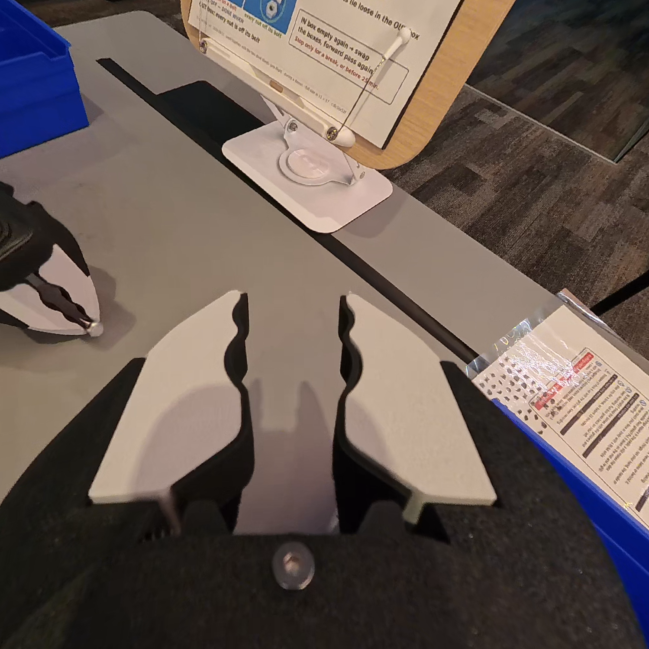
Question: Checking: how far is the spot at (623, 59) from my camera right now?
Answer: about 312.4 cm

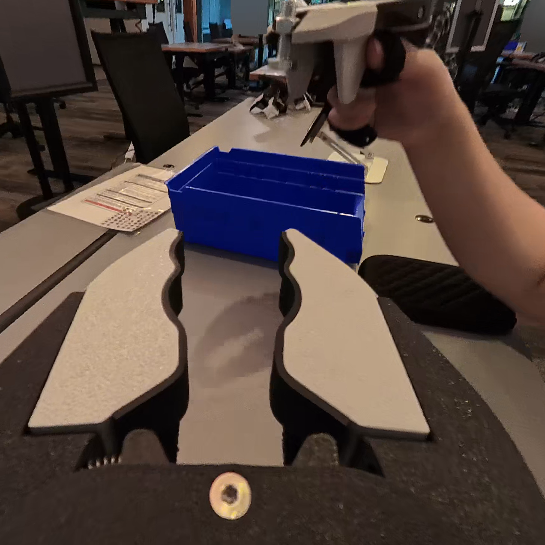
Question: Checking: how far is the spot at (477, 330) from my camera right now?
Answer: about 45.0 cm

